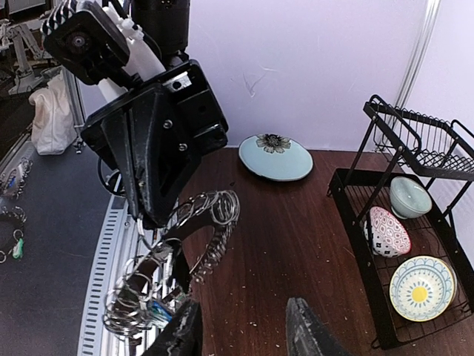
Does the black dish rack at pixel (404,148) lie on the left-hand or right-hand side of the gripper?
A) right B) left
A
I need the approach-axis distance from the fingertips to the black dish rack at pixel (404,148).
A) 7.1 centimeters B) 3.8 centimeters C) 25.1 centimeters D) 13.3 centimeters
C
